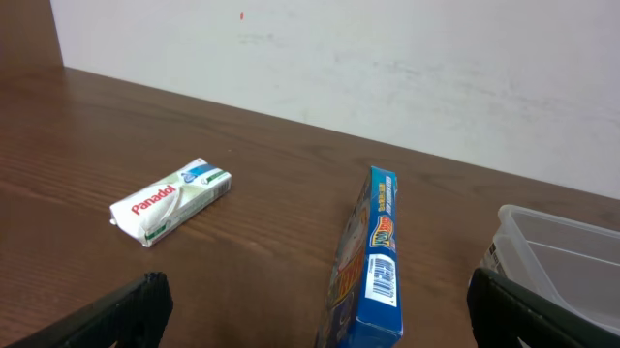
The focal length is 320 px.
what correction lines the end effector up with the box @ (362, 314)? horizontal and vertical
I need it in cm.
right by 2.6, down by 6.1
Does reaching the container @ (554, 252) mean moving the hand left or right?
right
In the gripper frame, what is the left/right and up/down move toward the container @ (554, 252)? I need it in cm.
right by 24.4, down by 13.6
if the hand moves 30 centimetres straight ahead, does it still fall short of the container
no
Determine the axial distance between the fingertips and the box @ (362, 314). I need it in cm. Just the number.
4.0
